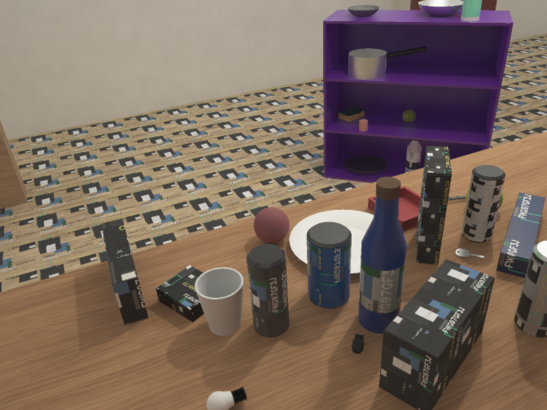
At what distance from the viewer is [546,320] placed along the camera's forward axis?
0.64m

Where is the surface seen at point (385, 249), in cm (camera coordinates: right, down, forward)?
(14.4, 5.7, 61.3)

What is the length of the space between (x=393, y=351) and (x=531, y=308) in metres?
0.23

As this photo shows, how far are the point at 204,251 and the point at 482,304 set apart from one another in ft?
1.58

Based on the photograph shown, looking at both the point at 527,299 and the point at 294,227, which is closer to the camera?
the point at 527,299

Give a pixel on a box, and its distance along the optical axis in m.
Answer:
[433,204], 0.753 m

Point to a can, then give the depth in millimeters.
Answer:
(483, 202), 811 millimeters

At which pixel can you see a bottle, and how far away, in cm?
(382, 260), 61.9 cm

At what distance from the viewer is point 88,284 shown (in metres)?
0.82

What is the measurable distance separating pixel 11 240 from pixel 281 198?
3.899 ft

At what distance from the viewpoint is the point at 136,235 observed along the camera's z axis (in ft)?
6.72

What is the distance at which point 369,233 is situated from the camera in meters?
0.63

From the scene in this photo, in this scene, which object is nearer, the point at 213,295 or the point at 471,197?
the point at 213,295

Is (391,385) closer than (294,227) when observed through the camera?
Yes

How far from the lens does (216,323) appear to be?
2.245 feet

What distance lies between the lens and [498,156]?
3.752 ft

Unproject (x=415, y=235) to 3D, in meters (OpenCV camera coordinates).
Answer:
(0.265, 0.057, 0.887)

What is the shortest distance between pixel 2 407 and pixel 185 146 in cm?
230.6

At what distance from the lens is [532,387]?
59.4 cm

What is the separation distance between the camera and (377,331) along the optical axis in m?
0.69
